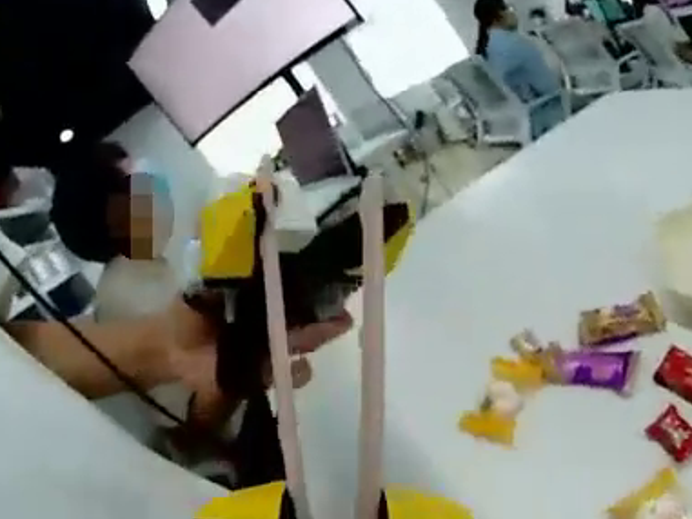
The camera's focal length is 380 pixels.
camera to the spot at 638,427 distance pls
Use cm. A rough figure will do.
about 19 centimeters

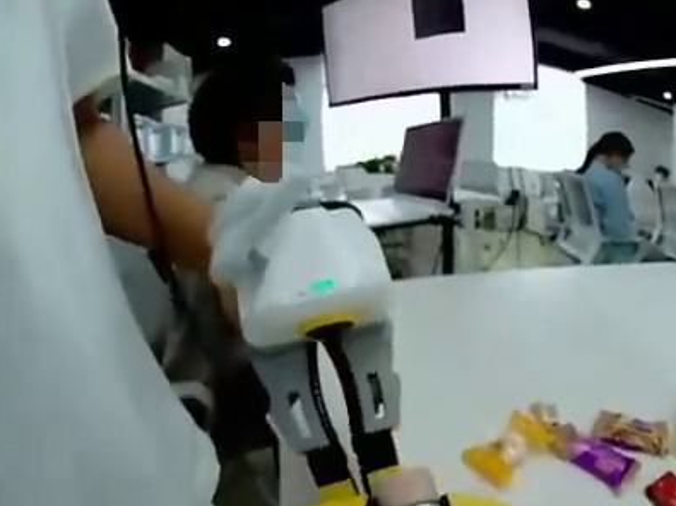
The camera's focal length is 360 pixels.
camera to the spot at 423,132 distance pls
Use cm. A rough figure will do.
about 99 centimeters

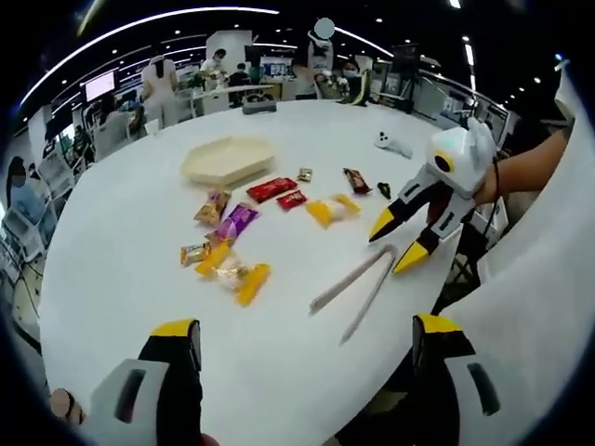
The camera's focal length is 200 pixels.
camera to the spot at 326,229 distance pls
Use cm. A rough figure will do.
about 28 centimeters

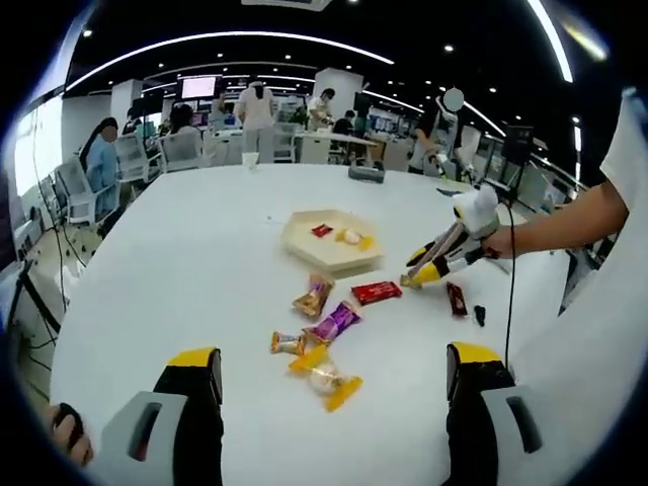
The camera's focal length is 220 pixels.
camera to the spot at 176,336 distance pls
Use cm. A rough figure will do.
about 22 centimeters

